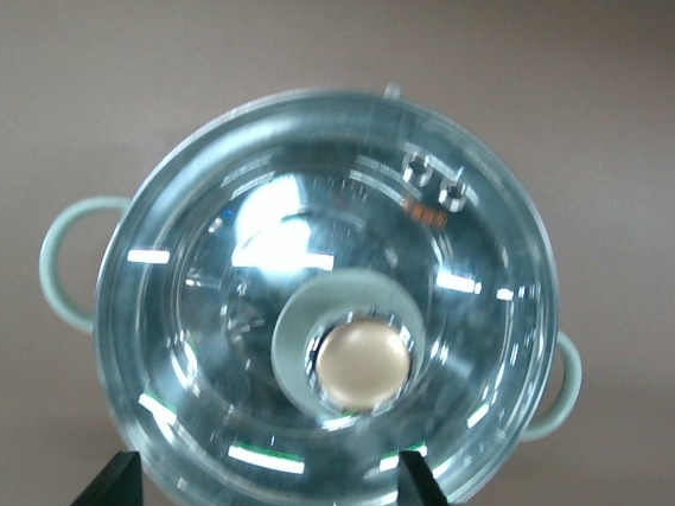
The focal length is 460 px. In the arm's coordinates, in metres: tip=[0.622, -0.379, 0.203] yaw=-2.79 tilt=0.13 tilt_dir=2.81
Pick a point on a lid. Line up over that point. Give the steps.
Lid: pixel (328, 284)
Spot straight below the gripper: (259, 322)
Offset right in the image ≈ 0.031 m
Offset up in the image ≈ 0.055 m
Image right, in the arm's axes = (cos(yaw), sin(yaw)) = (cos(-2.79), sin(-2.79)) = (-0.939, -0.344)
Image up, in the arm's axes = (-sin(yaw), cos(yaw)) = (0.344, -0.939)
Move = offset right × image right + offset up × image up = 0.031 × (-0.939, -0.344) + 0.055 × (0.344, -0.939) = (-0.010, -0.062) m
New position = tip + move = (0.622, -0.379) + (-0.010, -0.062) = (0.612, -0.441) m
Distance to move = √((-0.010)² + (-0.062)²) = 0.063 m
Lined up already (within 0.02 m)? 0.063 ≥ 0.02, so no
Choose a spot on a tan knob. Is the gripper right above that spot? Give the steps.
Tan knob: pixel (362, 367)
Spot straight below the gripper: (259, 322)
Offset right in the image ≈ 0.039 m
Offset up in the image ≈ 0.026 m (measured parallel to the ground, though from here the point appears below the landing spot)
Image right, in the arm's axes = (cos(yaw), sin(yaw)) = (cos(-2.79), sin(-2.79)) = (-0.939, -0.344)
Image up, in the arm's axes = (-sin(yaw), cos(yaw)) = (0.344, -0.939)
Move = offset right × image right + offset up × image up = 0.039 × (-0.939, -0.344) + 0.026 × (0.344, -0.939) = (-0.028, -0.038) m
New position = tip + move = (0.622, -0.379) + (-0.028, -0.038) = (0.594, -0.417) m
Distance to move = √((-0.028)² + (-0.038)²) = 0.047 m
Lined up (within 0.02 m)? 0.047 ≥ 0.02, so no
